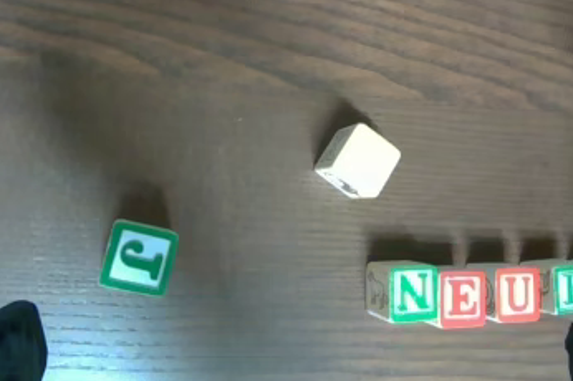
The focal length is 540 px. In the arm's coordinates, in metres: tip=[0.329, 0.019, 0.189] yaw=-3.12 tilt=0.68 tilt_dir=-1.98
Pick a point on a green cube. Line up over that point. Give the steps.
Green cube: at (141, 249)
Spot straight below the gripper: (175, 259)
Offset right in the image: about -0.019 m
Offset up in the image: about 0.006 m
Image right, in the arm's axes = (cos(yaw), sin(yaw)) = (cos(-3.12), sin(-3.12)) = (-1.000, -0.022)
Image up, in the arm's axes = (-sin(yaw), cos(yaw)) = (0.022, -1.000)
Move = offset right * image right + offset up * image up = -0.019 * (-1.000, -0.022) + 0.006 * (0.022, -1.000) = (0.019, -0.006) m
Goal = tip + move = (0.329, 0.019) + (0.019, -0.006) = (0.348, 0.013) m
Length of the move = sqrt(0.019^2 + (-0.006)^2) = 0.01992 m
Lined up already (within 0.02 m)? 0.01992 < 0.02, so yes
